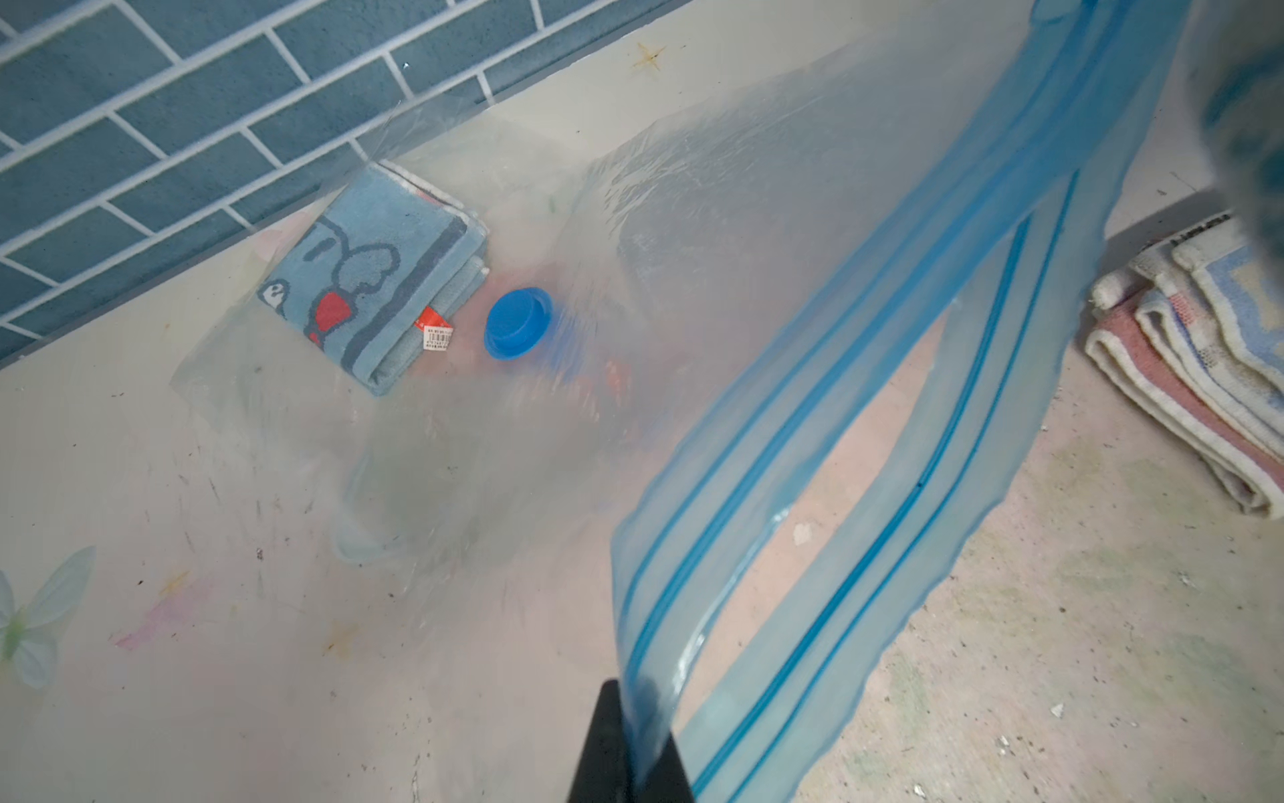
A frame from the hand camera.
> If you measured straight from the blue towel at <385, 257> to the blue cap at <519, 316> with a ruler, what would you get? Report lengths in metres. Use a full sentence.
The distance separating the blue towel at <385, 257> and the blue cap at <519, 316> is roughly 0.134 m.
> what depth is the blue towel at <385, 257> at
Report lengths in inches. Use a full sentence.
The camera sees the blue towel at <385, 257> at a depth of 13.8 in.
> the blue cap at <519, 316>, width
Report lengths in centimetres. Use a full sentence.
The true width of the blue cap at <519, 316> is 4.0 cm.
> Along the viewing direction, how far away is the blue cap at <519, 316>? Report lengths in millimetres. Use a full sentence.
Seen from the camera, the blue cap at <519, 316> lies at a depth of 306 mm.
